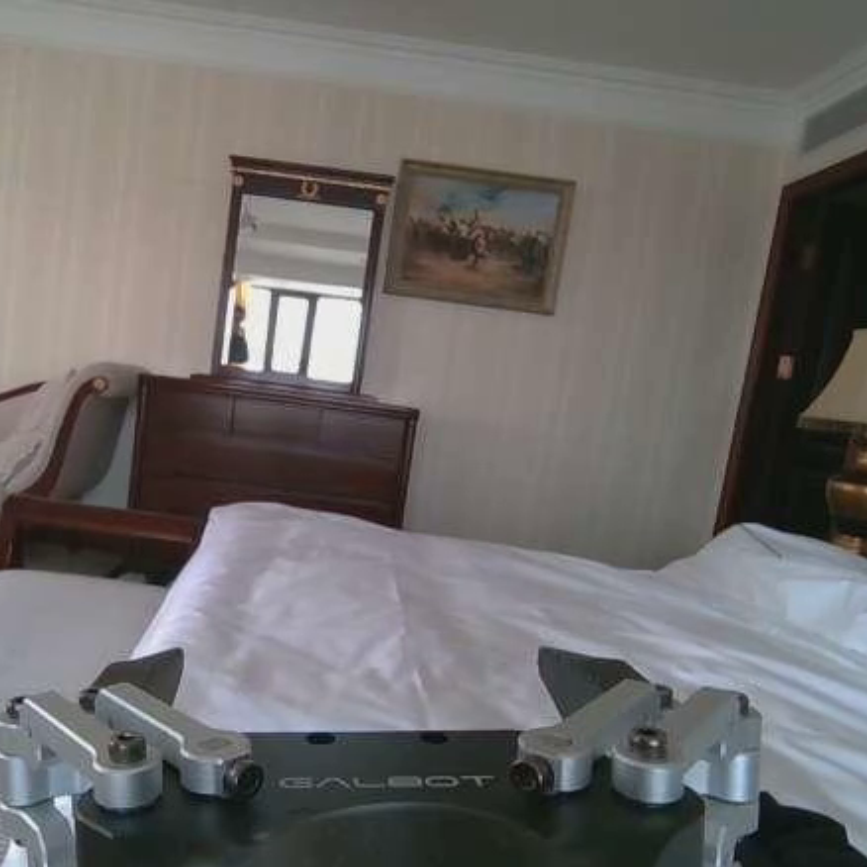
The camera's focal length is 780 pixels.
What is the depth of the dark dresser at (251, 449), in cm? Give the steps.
Physical size ~ 112.4 cm
Edge pixels: (135, 440), (409, 463)
Size in the image = sqrt((409 - 135)**2 + (463 - 440)**2) = 275 px
Depth = focal length * physical size / size in the image = 780 * 112.4 / 275 = 318.8 cm
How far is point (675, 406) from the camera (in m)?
3.647
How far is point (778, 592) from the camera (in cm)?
142.5
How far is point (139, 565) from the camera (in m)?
3.263
